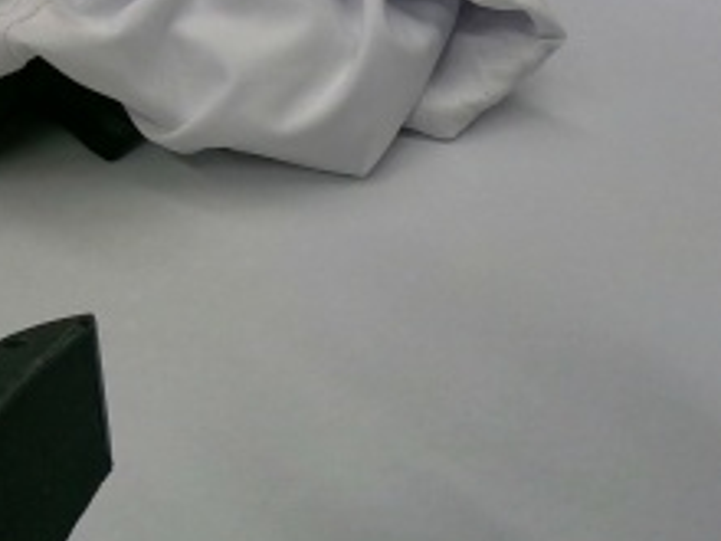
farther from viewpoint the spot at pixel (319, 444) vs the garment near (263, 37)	The garment near (263, 37).
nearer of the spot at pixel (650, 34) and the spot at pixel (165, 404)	The spot at pixel (165, 404).
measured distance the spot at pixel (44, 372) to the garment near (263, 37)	135mm.
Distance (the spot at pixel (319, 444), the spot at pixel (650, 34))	210mm.
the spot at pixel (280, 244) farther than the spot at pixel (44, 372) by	110mm.
